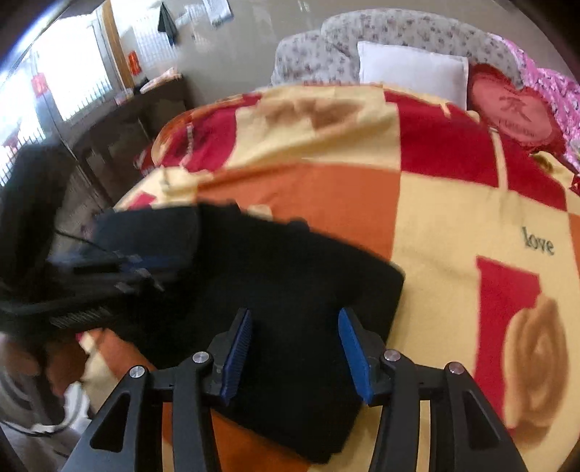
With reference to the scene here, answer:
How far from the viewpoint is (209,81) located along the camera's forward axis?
119.3 cm

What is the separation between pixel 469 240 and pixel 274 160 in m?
0.25

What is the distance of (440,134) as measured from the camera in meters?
0.19

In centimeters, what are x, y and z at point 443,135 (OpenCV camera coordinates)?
(17.9, -14.2, 18.9)

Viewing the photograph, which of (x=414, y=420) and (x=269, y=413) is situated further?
(x=269, y=413)

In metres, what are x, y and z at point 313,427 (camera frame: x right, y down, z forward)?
(0.012, 0.092, 0.096)

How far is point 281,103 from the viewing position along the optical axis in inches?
10.92

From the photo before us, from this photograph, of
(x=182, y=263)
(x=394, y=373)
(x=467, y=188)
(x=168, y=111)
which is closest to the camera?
(x=394, y=373)

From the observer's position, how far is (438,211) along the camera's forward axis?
0.18 metres

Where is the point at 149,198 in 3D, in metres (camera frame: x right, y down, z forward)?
(-0.243, -0.101, 0.319)

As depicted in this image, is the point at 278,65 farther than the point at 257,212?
Yes

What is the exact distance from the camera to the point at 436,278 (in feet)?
0.47

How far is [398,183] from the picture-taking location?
0.700ft

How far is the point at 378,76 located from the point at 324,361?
0.79m

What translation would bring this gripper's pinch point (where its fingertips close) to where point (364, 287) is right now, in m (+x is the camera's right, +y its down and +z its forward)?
(0.045, -0.018, 0.004)

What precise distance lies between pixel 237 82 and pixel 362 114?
57.30 inches

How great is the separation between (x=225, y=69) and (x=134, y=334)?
1.69 meters

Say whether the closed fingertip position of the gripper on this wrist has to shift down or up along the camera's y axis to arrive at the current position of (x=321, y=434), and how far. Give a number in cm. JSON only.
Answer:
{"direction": "down", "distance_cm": 5.9}

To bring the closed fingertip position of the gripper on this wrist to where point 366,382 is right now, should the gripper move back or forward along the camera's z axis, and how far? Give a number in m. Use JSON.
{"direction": "back", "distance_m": 0.062}

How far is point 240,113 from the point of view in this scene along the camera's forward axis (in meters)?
0.31

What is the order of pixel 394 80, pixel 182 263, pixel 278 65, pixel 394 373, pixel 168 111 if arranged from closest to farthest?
pixel 394 373
pixel 182 263
pixel 394 80
pixel 278 65
pixel 168 111

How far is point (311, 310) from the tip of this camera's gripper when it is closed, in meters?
0.01

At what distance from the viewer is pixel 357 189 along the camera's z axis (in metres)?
0.22

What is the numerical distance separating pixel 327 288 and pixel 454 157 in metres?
0.22

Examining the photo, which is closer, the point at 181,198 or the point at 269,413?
the point at 269,413

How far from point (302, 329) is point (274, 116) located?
0.30 m

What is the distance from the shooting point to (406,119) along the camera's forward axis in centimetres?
20.5
